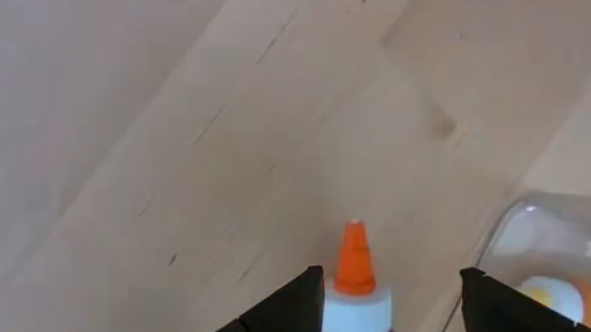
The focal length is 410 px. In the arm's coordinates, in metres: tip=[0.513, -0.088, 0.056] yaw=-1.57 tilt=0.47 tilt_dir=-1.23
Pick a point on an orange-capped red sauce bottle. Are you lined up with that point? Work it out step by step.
Orange-capped red sauce bottle: pixel (352, 331)
Spot straight below the gripper: (317, 238)
Offset right in the picture ≈ 0.000 m
Offset up in the picture ≈ -0.025 m
Picture right, in the arm's axes = (cos(yaw), sin(yaw)) = (cos(-1.57), sin(-1.57)) = (0.001, -1.000)
Picture up, in the arm's axes = (-sin(yaw), cos(yaw)) = (1.000, 0.001)
Move = offset right · picture right + offset up · picture up = 0.000 · (0.001, -1.000) + (-0.025) · (1.000, 0.001) = (-0.025, 0.000) m
Goal = tip + move = (0.513, -0.088) + (-0.025, 0.000) = (0.488, -0.088) m
Distance to move = √((-0.025)² + 0.000²) = 0.025 m
Lined up (within 0.02 m)? 0.025 ≥ 0.02, so no
